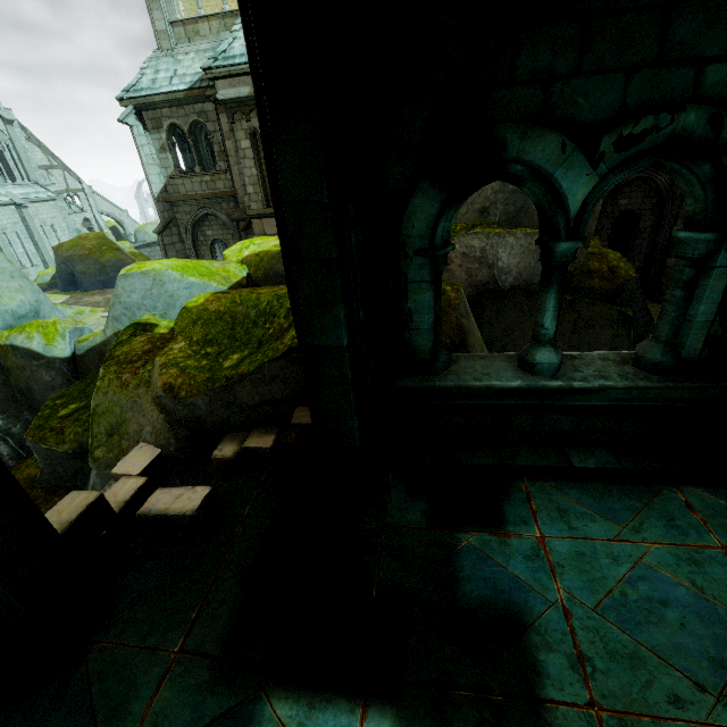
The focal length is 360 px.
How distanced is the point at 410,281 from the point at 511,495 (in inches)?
86.5

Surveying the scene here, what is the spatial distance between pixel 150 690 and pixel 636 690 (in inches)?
117

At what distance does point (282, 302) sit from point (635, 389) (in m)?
4.12

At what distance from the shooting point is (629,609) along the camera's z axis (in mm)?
2488

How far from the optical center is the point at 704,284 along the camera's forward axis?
2.86 metres

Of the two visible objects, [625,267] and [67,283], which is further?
[67,283]

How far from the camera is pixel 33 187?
32.8m

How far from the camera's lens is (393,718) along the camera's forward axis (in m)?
2.11

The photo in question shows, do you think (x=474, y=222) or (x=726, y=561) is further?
(x=474, y=222)

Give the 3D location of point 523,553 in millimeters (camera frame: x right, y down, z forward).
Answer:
(1273, 1517, 2898)

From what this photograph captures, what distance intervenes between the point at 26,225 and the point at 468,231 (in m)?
40.1

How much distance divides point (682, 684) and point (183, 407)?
4623mm

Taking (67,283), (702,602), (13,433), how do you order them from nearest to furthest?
(702,602)
(13,433)
(67,283)

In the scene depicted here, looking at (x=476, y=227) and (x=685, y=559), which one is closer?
(x=685, y=559)

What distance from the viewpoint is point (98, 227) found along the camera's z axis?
43562 mm

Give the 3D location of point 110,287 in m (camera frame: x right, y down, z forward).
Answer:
(-17.25, -5.16, 24.81)

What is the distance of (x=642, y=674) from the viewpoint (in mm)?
2182

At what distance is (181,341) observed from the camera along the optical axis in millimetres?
4852

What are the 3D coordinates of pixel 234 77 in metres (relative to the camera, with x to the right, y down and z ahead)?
(-4.08, -9.03, 11.49)

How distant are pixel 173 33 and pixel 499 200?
14.8 m

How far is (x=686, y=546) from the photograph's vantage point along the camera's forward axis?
2.83 meters

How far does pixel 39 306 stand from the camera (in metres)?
6.97

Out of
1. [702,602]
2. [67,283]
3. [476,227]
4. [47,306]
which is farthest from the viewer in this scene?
[67,283]
